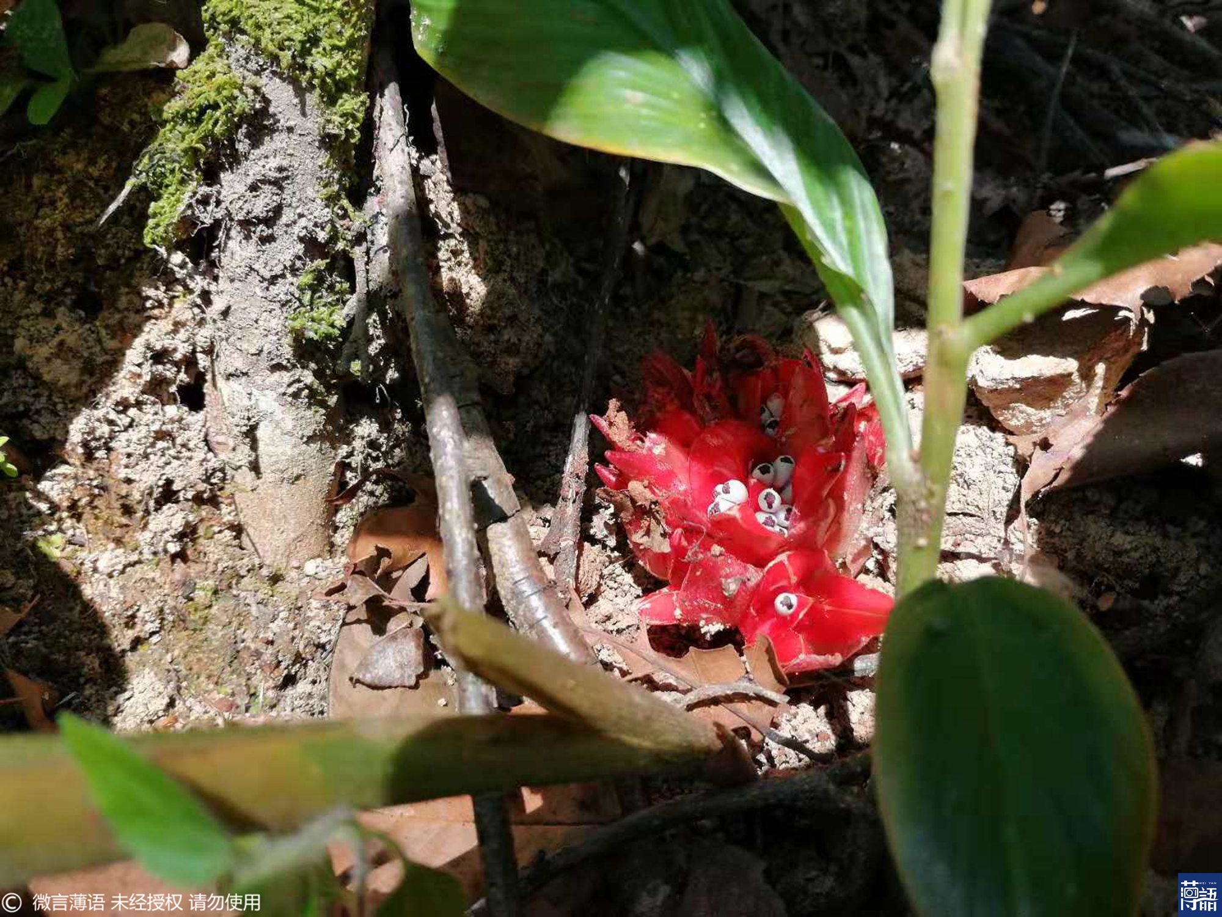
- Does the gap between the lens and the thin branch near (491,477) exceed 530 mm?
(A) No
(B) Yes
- (A)
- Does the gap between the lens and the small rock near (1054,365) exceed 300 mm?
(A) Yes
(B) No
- (A)
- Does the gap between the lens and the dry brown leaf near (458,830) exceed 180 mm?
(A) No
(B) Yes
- (B)
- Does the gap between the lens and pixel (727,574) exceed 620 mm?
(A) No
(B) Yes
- (A)
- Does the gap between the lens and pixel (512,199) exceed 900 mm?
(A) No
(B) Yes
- (A)
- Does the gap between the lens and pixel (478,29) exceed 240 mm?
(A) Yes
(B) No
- (A)
